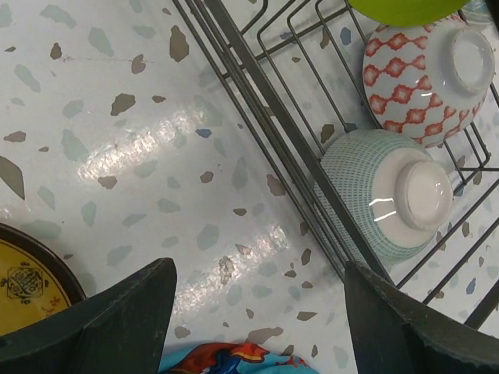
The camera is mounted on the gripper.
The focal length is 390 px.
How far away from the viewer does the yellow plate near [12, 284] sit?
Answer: Around 22.2 centimeters.
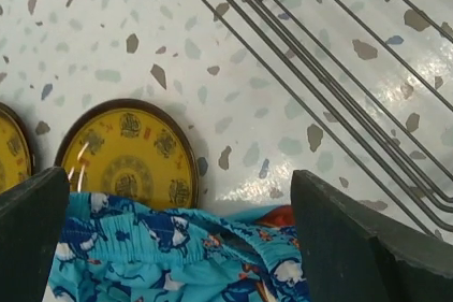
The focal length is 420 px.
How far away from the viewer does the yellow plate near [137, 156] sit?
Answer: Around 37.3 centimeters.
